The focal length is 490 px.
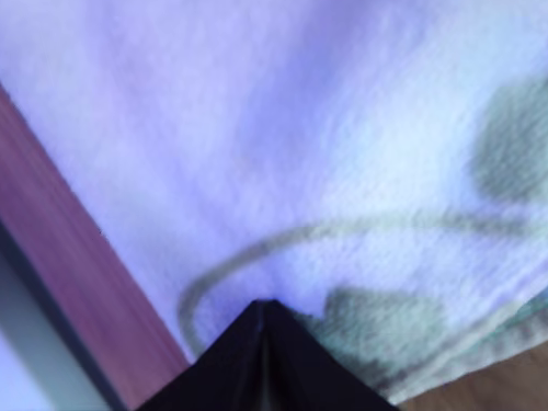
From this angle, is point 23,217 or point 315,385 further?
point 23,217

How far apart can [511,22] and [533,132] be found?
23 mm

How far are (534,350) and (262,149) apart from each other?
0.256 feet

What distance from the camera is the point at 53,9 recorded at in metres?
0.141

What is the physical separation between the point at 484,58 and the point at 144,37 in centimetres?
8.4

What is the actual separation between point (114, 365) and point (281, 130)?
3.72 inches

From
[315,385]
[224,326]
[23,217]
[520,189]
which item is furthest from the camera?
[23,217]

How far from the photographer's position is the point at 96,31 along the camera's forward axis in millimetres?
138

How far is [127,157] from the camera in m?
0.142

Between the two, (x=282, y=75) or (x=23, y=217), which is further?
(x=23, y=217)

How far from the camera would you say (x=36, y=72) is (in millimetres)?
148

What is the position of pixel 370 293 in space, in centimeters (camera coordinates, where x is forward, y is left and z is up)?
(12.1, -2.3, -2.1)

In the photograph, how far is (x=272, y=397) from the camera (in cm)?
11.4

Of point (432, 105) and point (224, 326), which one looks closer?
point (432, 105)

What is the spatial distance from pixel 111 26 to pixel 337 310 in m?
0.097

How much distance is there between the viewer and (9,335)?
0.178 metres

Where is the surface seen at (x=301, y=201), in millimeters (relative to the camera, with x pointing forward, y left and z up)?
(124, -7, 1)

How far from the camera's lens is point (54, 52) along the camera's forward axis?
0.144 metres

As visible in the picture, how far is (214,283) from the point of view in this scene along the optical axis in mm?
138

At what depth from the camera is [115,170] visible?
0.144 metres

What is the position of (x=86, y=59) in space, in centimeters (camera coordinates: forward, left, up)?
(14.1, 5.3, 4.1)

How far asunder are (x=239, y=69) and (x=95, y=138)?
1.96 inches

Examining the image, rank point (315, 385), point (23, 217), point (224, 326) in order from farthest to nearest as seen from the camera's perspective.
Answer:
point (23, 217), point (224, 326), point (315, 385)
